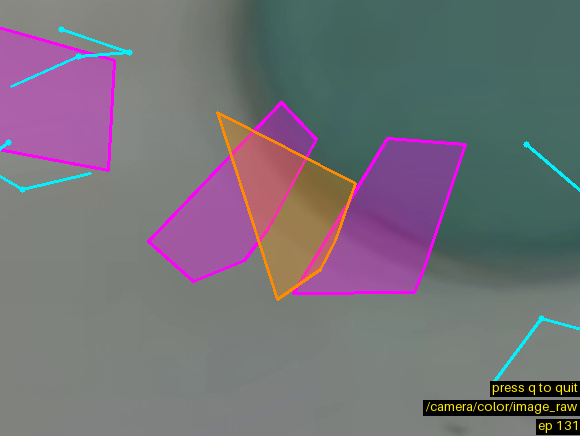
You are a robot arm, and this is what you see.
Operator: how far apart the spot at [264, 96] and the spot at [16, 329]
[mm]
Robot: roughly 116 mm
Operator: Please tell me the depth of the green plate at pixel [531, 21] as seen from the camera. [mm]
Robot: roughly 497 mm
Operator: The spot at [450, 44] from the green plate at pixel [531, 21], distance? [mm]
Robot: roughly 32 mm
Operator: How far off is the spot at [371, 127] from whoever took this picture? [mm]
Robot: roughly 474 mm
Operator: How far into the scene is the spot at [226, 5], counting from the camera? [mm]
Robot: roughly 494 mm
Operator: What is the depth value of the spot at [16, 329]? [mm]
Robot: roughly 437 mm
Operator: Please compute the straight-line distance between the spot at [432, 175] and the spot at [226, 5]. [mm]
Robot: roughly 95 mm
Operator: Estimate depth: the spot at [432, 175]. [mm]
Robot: roughly 468 mm
